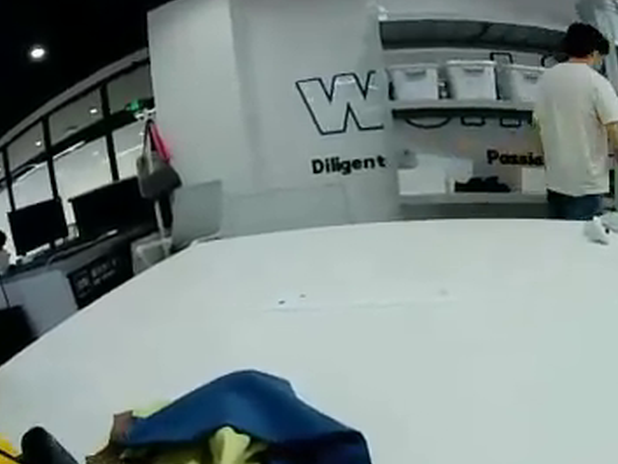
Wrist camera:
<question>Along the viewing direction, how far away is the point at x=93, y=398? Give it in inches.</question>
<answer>12.8 in.</answer>
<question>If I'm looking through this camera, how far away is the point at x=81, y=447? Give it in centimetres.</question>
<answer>24.4 cm.</answer>
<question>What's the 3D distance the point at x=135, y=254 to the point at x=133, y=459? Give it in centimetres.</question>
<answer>226.9 cm.</answer>
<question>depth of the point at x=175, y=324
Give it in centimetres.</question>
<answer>50.9 cm.</answer>
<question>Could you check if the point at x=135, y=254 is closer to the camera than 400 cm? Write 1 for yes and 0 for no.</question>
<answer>1</answer>
